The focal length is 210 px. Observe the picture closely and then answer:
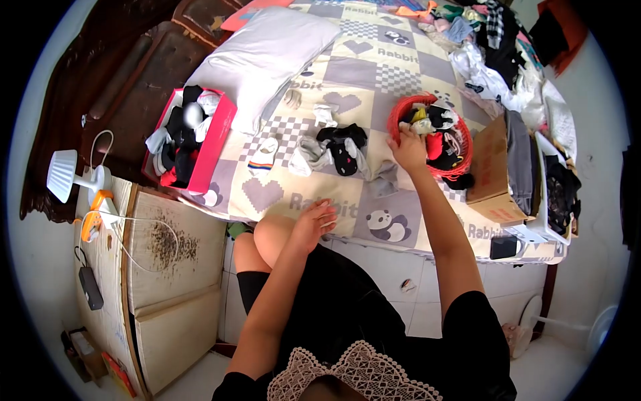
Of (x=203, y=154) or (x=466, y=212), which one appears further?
(x=466, y=212)

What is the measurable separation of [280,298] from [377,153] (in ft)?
1.565

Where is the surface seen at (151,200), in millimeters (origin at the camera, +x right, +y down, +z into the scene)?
(-462, 7, 417)

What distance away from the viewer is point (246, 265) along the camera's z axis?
509 millimetres

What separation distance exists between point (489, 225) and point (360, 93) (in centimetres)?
65.9

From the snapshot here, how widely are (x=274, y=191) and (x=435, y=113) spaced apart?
1.691 ft

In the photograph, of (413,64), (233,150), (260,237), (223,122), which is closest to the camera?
(260,237)

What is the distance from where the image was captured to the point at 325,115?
58.2 centimetres

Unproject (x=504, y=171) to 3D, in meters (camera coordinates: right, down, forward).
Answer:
(0.485, -0.071, 0.382)

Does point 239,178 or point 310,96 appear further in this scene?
point 310,96

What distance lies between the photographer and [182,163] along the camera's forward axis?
0.451 m

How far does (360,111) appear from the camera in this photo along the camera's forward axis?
63.4cm

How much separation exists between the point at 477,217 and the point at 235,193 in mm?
788

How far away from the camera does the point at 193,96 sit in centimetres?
47.5

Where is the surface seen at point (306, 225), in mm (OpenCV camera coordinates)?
(-32, 56, 421)

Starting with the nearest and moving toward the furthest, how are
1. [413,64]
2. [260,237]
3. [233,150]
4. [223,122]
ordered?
[260,237]
[223,122]
[233,150]
[413,64]

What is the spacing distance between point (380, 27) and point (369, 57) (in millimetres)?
311

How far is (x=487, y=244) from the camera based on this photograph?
0.525 metres

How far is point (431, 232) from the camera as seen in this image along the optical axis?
374 millimetres

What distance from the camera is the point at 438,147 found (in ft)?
1.529

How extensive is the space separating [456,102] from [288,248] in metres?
0.829

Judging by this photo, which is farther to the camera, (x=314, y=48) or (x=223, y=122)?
(x=314, y=48)

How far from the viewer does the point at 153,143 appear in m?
0.432
